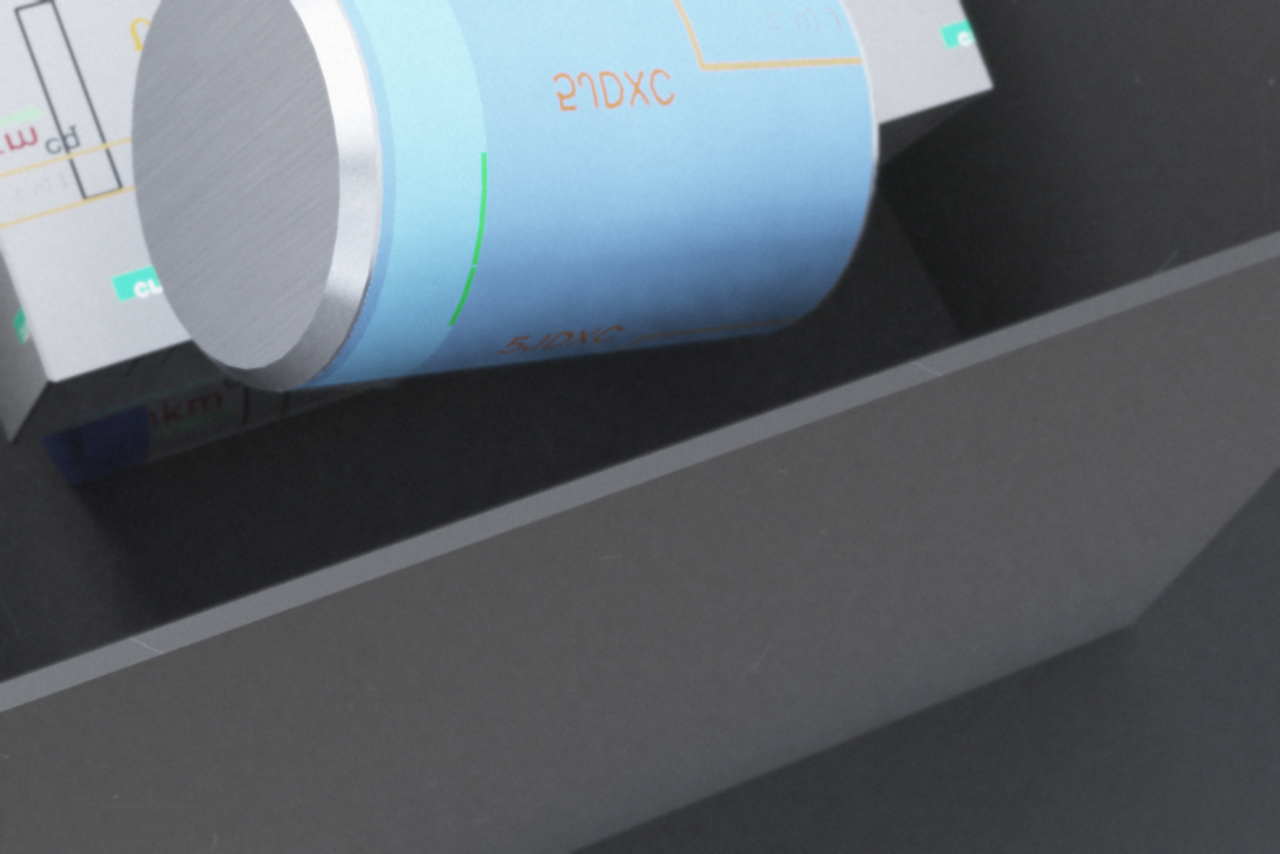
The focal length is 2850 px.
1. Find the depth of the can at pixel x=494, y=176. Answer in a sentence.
It's about 443 mm away.
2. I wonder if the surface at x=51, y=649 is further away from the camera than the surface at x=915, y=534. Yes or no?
Yes.
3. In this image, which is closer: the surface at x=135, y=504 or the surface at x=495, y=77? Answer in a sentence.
Pretty sure it's the surface at x=495, y=77.
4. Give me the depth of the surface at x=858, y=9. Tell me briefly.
Close to 579 mm.
